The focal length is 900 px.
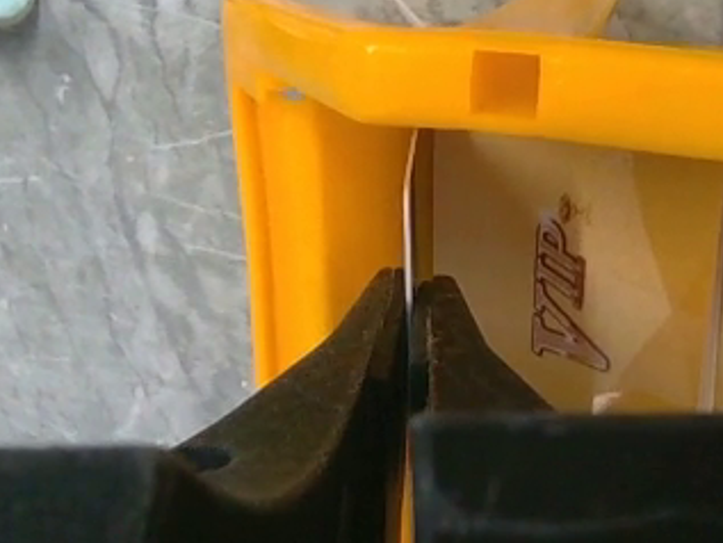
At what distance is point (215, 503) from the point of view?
4.2cm

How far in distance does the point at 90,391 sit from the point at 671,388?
0.463ft

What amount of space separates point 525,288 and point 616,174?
0.028 metres

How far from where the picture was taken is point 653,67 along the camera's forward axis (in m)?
0.084

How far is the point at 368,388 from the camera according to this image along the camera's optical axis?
96mm

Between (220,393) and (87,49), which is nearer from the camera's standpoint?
(87,49)

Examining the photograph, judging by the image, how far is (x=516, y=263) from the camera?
0.166m

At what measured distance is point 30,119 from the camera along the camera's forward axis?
8.11 inches

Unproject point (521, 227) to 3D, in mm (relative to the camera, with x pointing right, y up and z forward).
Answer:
(29, 8, 163)

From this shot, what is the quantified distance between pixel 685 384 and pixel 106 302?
0.133 meters

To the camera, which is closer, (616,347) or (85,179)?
(616,347)

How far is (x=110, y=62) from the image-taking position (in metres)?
0.194

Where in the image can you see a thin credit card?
(409,222)

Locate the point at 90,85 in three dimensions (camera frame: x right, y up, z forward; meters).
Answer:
(-0.058, 0.041, 0.197)

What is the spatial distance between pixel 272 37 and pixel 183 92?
0.080m

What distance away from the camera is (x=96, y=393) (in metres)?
0.232

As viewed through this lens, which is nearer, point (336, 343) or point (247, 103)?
point (336, 343)

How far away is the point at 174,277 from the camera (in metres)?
0.210
